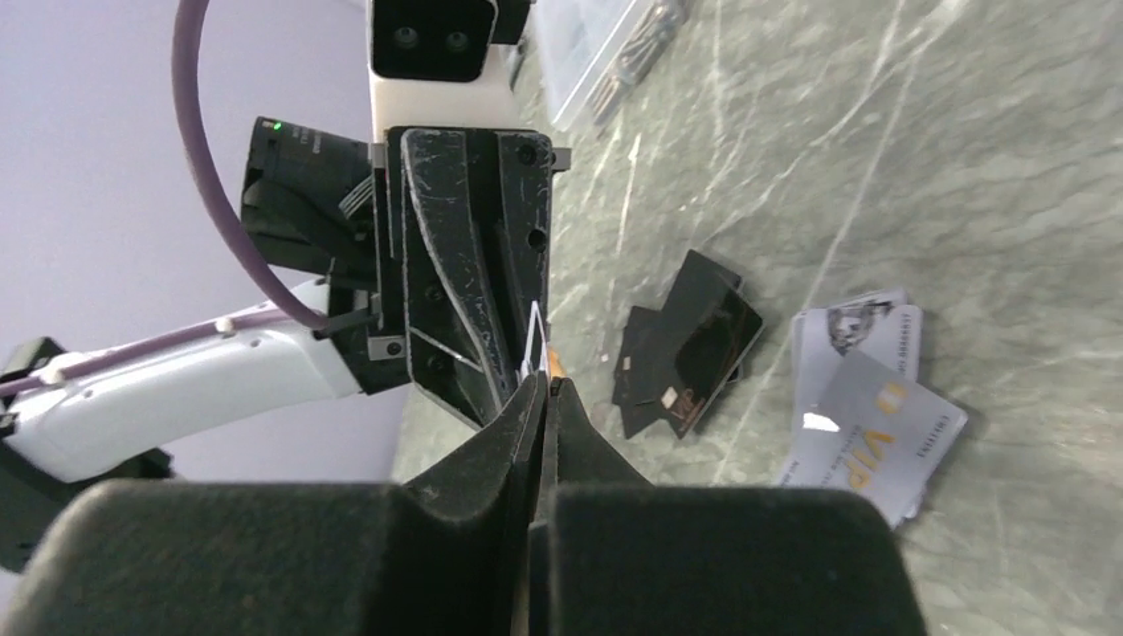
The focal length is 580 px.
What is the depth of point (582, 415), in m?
0.112
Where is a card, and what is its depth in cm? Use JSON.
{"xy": [882, 427], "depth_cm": 22.8}
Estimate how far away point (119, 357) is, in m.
0.328
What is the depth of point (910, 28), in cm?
26.4
